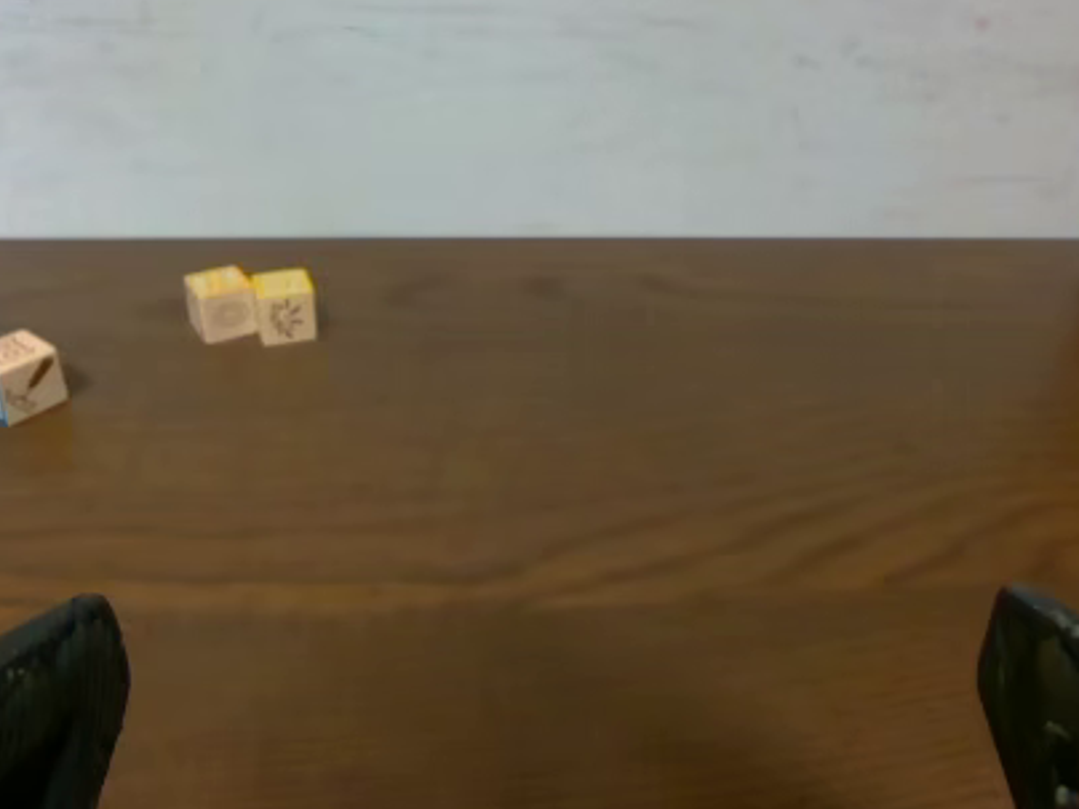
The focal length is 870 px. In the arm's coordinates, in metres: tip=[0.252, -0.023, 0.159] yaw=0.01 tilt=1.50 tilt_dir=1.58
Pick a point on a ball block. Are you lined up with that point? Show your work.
Ball block: at (217, 289)
Where the gripper would land if lowered vertically: below the image
Offset right in the image ≈ -0.166 m
Offset up in the image ≈ 0.353 m
Image right, in the arm's axes = (cos(yaw), sin(yaw)) = (cos(0.01), sin(0.01)) = (1.000, 0.010)
Image up, in the arm's axes = (-sin(yaw), cos(yaw)) = (-0.010, 1.000)
Move = offset right * image right + offset up * image up = -0.166 * (1.000, 0.010) + 0.353 * (-0.010, 1.000) = (-0.170, 0.351) m
New position = tip + move = (0.252, -0.023) + (-0.170, 0.351) = (0.082, 0.328) m
Length of the move = sqrt((-0.170)^2 + 0.351^2) = 0.390 m
Lined up (within 0.02 m)? 0.390 >= 0.02, so no
